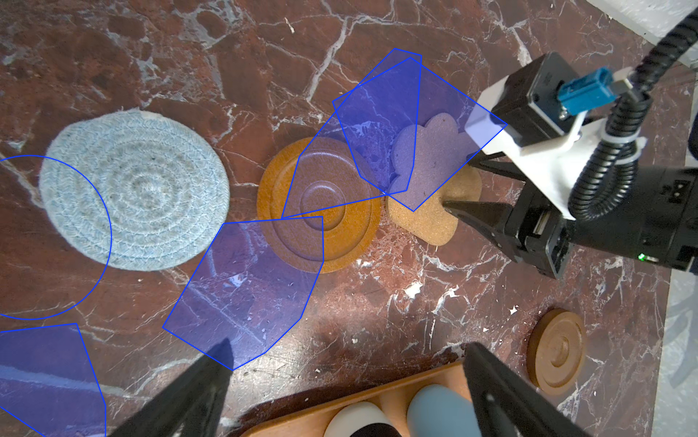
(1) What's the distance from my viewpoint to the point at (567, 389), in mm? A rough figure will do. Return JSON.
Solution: {"value_mm": 363}
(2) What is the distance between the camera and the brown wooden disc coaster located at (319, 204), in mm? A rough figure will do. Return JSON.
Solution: {"value_mm": 216}
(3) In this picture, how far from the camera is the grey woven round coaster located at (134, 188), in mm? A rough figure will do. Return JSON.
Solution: {"value_mm": 171}
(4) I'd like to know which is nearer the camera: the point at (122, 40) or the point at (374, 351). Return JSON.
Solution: {"value": "point at (122, 40)"}
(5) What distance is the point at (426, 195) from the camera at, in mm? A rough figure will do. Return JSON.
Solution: {"value_mm": 253}
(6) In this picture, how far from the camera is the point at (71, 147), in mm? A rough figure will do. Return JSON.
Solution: {"value_mm": 159}
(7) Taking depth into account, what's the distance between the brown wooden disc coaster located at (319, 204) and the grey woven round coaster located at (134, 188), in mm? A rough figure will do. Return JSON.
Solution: {"value_mm": 132}
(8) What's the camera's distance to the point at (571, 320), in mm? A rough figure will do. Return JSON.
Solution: {"value_mm": 341}
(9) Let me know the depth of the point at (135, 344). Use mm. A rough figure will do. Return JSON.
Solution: {"value_mm": 181}
